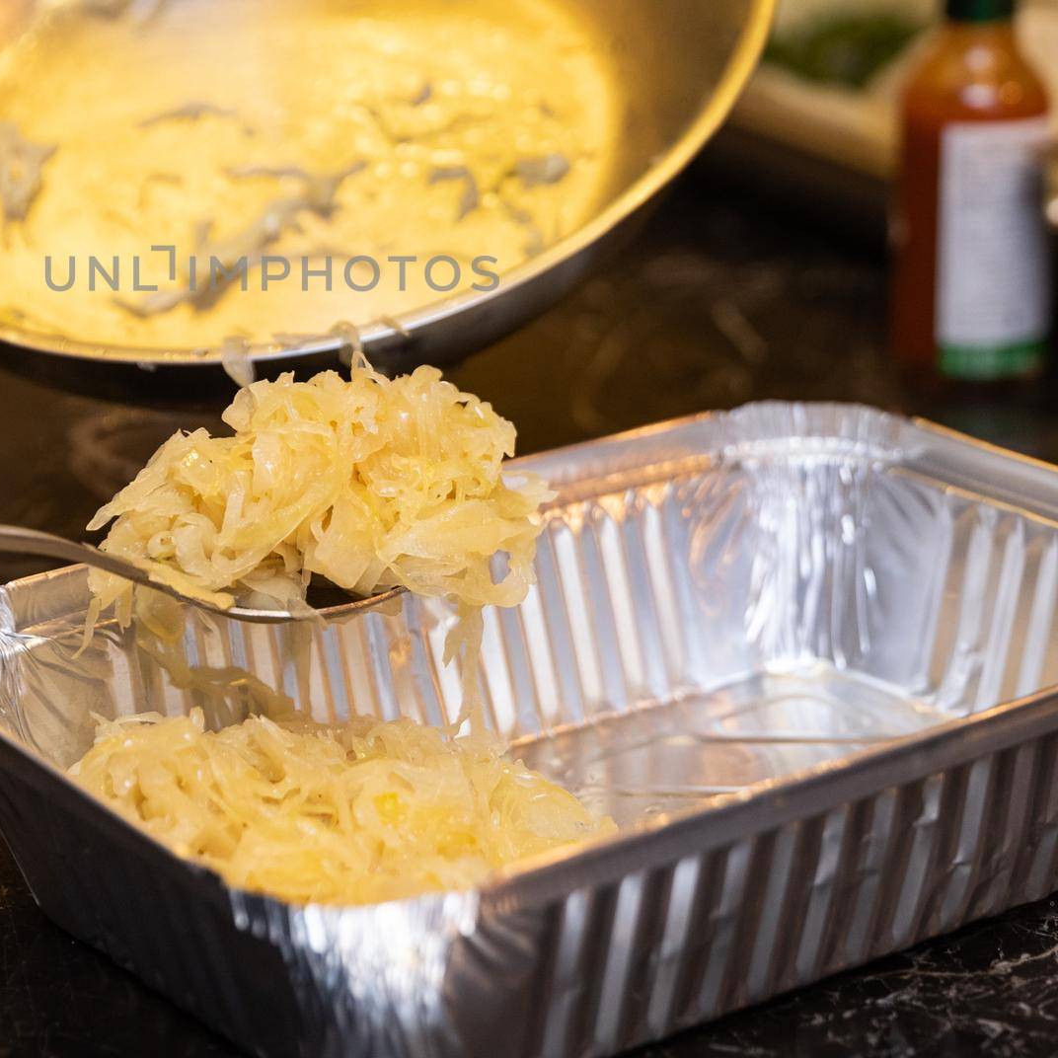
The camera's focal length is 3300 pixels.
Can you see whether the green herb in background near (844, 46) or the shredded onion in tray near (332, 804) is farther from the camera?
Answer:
the green herb in background
